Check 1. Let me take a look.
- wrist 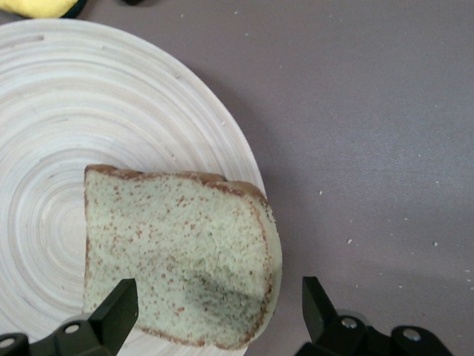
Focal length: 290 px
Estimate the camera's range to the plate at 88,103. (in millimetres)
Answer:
214
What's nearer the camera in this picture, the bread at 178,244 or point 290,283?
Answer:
bread at 178,244
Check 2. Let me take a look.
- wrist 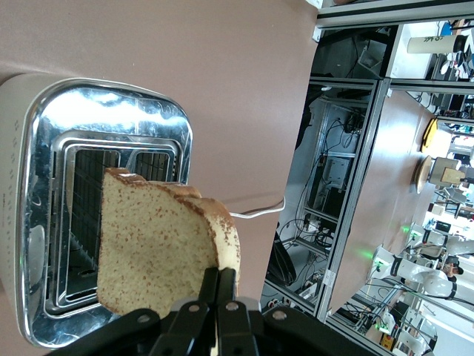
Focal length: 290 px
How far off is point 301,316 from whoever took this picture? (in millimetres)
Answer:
108
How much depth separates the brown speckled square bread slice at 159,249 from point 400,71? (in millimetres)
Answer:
1097
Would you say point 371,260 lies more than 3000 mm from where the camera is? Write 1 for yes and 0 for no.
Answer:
0
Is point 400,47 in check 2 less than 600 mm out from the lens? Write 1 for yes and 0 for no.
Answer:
0
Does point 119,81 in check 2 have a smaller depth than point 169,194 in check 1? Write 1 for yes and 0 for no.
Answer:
0
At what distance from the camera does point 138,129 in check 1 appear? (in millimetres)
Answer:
213
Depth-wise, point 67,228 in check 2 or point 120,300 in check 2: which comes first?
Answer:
point 120,300 in check 2
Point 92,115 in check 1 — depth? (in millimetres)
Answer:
217
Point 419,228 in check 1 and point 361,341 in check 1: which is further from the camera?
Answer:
point 419,228 in check 1
